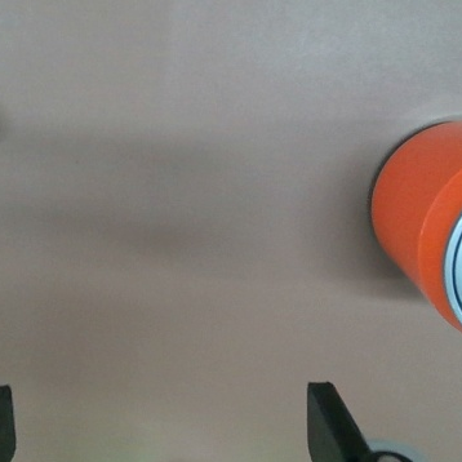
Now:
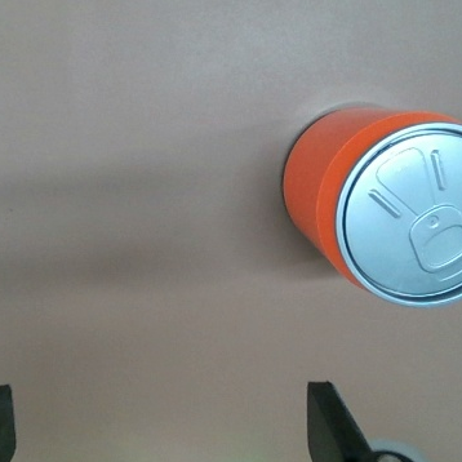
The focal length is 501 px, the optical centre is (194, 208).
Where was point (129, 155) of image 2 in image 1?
[213, 128]
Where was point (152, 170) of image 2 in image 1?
[234, 149]
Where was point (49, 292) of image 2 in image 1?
[100, 255]
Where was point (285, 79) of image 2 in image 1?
[401, 76]
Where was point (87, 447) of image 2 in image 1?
[106, 419]
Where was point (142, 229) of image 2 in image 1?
[210, 208]
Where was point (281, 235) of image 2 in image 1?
[358, 245]
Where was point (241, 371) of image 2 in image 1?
[282, 378]
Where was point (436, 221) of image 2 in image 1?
out of view
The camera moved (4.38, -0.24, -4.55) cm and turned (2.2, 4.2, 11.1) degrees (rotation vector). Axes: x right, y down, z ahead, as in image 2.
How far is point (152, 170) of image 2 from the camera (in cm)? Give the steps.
Match in image 1: (234, 149)
Lens distortion: small
Without the rotation = (234, 149) rotated by (-2.2, -4.2, -11.1) degrees = (187, 165)
Shift in x = 187 − 152 = 35 px
Pixels from centre = 187 − 194 = -7 px
Depth = (focal length × move right − pixels from centre × move ahead) / shift = (501 × 4.38 − (-7) × (-4.55)) / 35 = (2194.38 − 31.85) / 35 = 2162.53 / 35 = 61.8 cm
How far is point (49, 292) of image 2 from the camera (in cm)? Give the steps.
Match in image 1: (100, 255)
Lens distortion: small
Without the rotation = (100, 255) rotated by (-2.2, -4.2, -11.1) degrees = (74, 296)
Shift in x = 74 − 49 = 25 px
Pixels from centre = 74 − 194 = -120 px
Depth = (focal length × move right − pixels from centre × move ahead) / shift = (501 × 4.38 − (-120) × (-4.55)) / 25 = (2194.38 − 546) / 25 = 1648.38 / 25 = 65.9 cm
